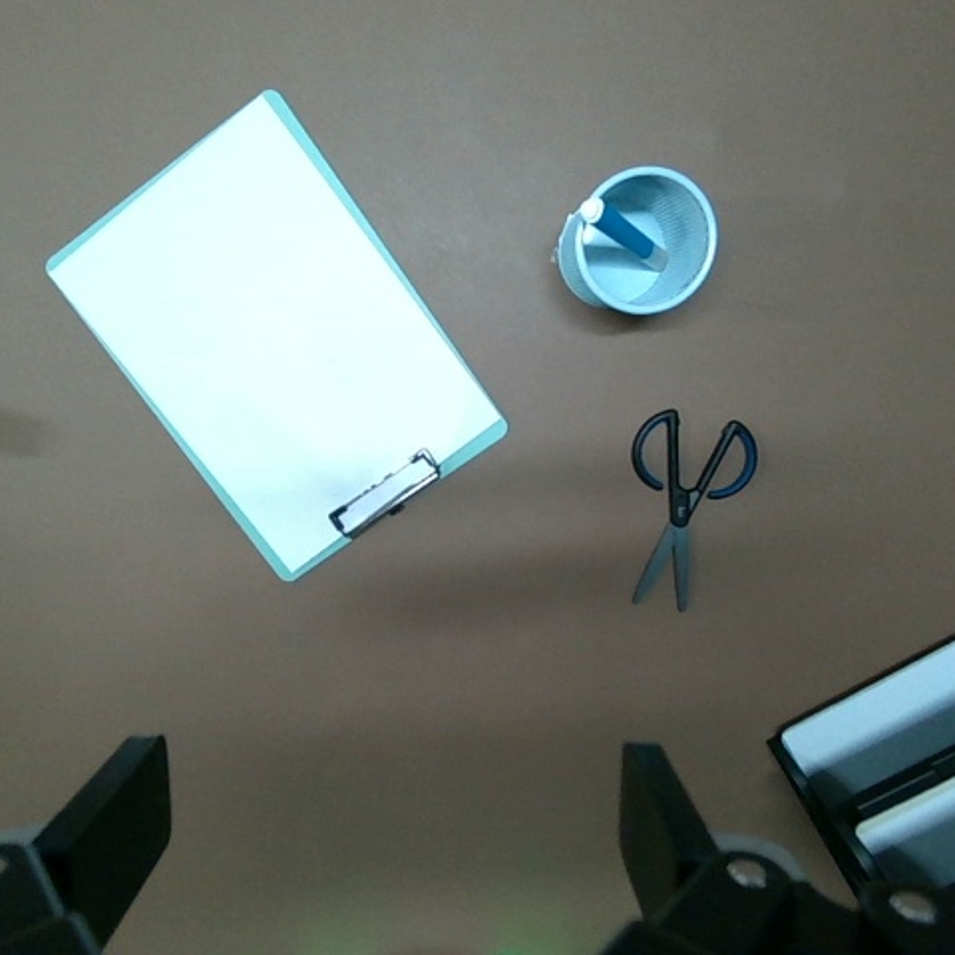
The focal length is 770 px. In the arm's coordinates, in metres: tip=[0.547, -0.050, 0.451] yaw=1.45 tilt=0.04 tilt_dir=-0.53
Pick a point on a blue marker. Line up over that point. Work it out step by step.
Blue marker: at (595, 213)
Where the gripper would land: (443, 467)
Error right in the image ~ 0.097 m
Error up in the image ~ 0.171 m
Image right, in the arm's axes = (cos(yaw), sin(yaw)) = (cos(1.45), sin(1.45)) = (0.121, 0.993)
Image up, in the arm's axes = (-sin(yaw), cos(yaw)) = (-0.993, 0.121)
Move = error right * image right + error up * image up = 0.097 * (0.121, 0.993) + 0.171 * (-0.993, 0.121) = (-0.158, 0.117) m
Target = tip + move = (0.547, -0.050) + (-0.158, 0.117) = (0.389, 0.067) m
Length of the move = sqrt((-0.158)**2 + 0.117**2) = 0.197 m
Lined up to begin with (within 0.02 m)? 0.197 >= 0.02, so no
